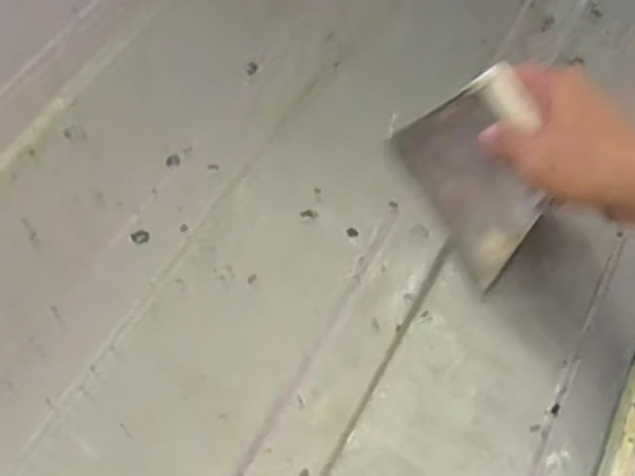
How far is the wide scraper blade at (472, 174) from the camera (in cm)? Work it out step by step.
Edges: (401, 127), (496, 281)
Real size ≈ 12.2 cm
Apparent size = √((496 - 401)² + (281 - 127)²) = 181 px
Focal length ≈ 760 px
Depth = focal length × real size / apparent size = 760 × 12.2 / 181 = 51.2 cm
